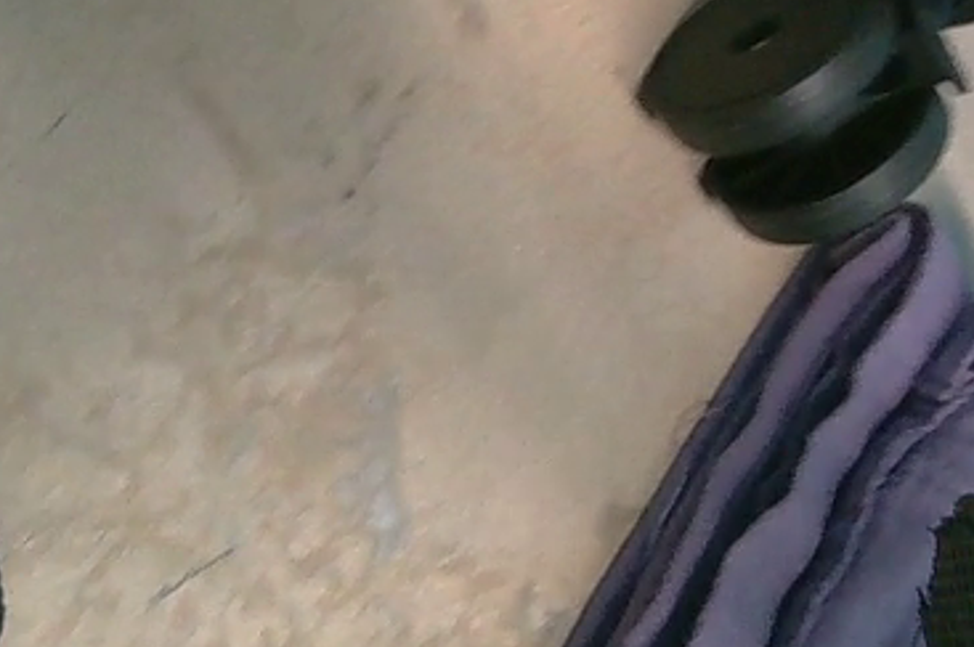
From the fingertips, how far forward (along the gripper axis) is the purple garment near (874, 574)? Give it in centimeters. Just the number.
10.3
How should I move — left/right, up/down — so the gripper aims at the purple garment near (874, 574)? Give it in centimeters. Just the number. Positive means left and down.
-9.6, +11.1
